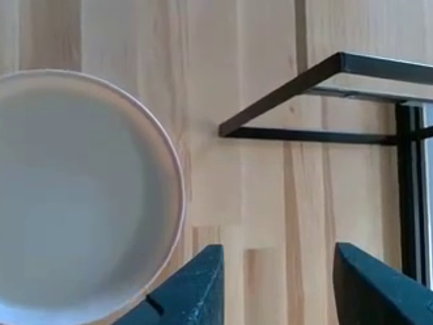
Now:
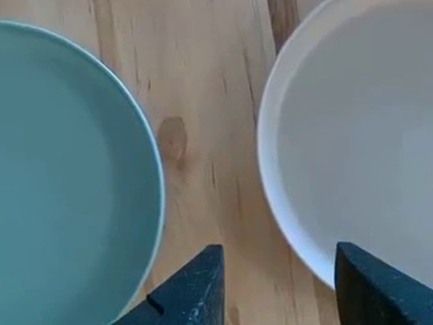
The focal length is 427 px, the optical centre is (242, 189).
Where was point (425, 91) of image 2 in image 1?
[70, 159]
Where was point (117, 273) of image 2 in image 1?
out of view
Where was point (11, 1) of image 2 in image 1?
out of view
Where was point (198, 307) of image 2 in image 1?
on the gripper
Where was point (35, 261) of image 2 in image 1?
out of view
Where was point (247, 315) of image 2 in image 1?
out of view
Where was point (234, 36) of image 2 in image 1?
out of view
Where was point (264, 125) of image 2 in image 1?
out of view
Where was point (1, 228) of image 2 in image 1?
out of view
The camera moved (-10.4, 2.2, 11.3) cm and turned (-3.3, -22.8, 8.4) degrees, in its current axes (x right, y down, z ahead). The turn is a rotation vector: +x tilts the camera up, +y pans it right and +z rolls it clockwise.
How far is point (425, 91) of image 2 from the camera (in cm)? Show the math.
Same point in image 1: (70, 159)
Lens distortion: small
Without the rotation = (70, 159) rotated by (3.3, 22.8, -8.4) degrees = (244, 149)
Parallax in x = 244 - 425 = -181 px
Pixels from centre = 244 - 242 = 2 px
Depth = (focal length * move right - pixels from centre * move ahead) / parallax = (427 * (-10.4) - 2 * 11.3) / (-181) = (-4440.8 - 22.6) / (-181) = -4463.4 / (-181) = 24.7 cm
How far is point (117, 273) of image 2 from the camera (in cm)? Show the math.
Same point in image 1: out of view, so can't triangulate
Depth ~ 22.8 cm
